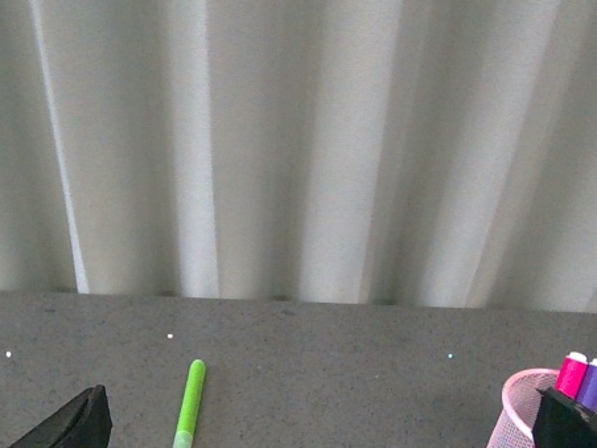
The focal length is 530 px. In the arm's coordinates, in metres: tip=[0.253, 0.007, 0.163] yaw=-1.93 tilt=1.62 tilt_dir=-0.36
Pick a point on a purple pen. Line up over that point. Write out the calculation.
Purple pen: at (595, 382)
Spot straight below the gripper: below the image
Error right in the image ≈ 0.210 m
Error up in the image ≈ 0.201 m
Image right, in the arm's axes = (cos(yaw), sin(yaw)) = (cos(-1.93), sin(-1.93)) = (-0.352, -0.936)
Image up, in the arm's axes = (-sin(yaw), cos(yaw)) = (0.936, -0.352)
Move = error right · image right + error up · image up = 0.210 · (-0.352, -0.936) + 0.201 · (0.936, -0.352) = (0.114, -0.267) m
New position = tip + move = (0.253, 0.007) + (0.114, -0.267) = (0.367, -0.260) m
Length of the move = √(0.114² + (-0.267)²) = 0.290 m
Already lined up (within 0.02 m)? 0.290 ≥ 0.02, so no
